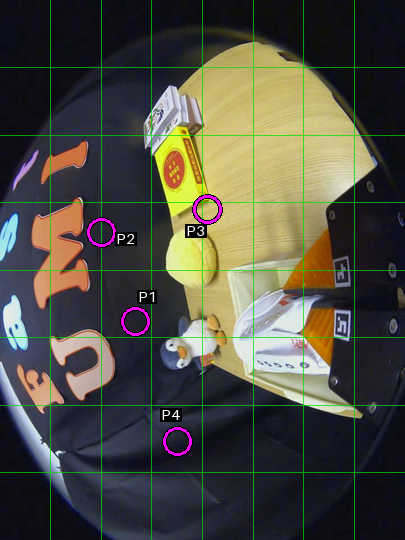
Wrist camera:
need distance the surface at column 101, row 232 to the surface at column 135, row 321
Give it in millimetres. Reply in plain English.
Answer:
They're about 385mm apart.
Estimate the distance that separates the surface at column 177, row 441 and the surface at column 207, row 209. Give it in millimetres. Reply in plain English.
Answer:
Roughly 965mm in a straight line.
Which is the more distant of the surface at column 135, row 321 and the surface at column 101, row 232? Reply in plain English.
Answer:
Farther: the surface at column 135, row 321
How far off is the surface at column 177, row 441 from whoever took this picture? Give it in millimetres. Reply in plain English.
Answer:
Looks like 567mm.
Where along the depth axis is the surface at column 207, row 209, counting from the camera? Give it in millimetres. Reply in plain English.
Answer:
About 518mm from the camera.
